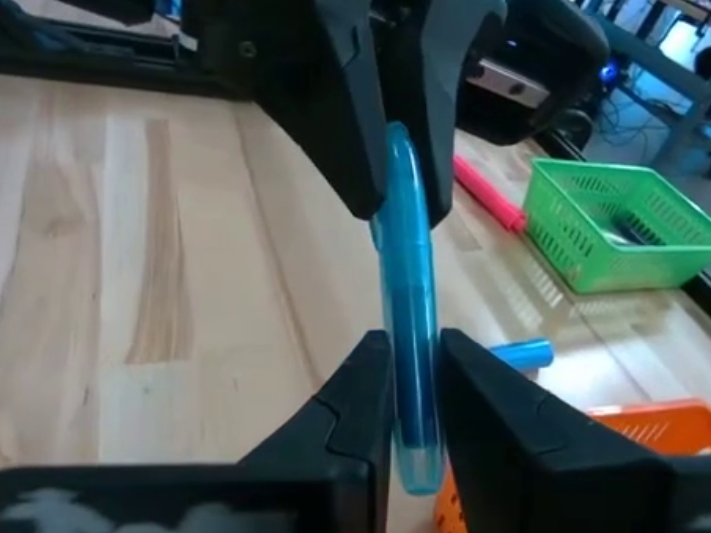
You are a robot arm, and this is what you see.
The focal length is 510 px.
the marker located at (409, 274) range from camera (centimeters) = 11
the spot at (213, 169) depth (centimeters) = 38
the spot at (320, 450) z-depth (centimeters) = 6
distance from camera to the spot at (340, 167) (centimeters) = 13
